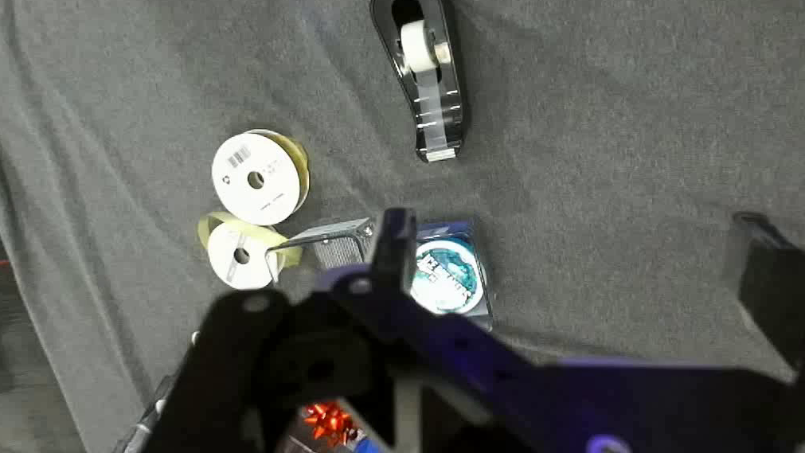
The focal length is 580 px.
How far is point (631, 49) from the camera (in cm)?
51.0
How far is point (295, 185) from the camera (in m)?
0.60
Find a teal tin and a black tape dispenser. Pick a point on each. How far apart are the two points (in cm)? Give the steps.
Teal tin: at (447, 279), depth ≈ 55.5 cm
Black tape dispenser: at (427, 72), depth ≈ 51.3 cm
Difference in the image plane ≈ 19.1 cm
Depth difference = 55.5 − 51.3 = 4.2 cm
Distance = √(difference in the image plane² + depth difference²) = √(19.1² + 4.2²) = 19.6 cm
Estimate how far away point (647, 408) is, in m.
0.09
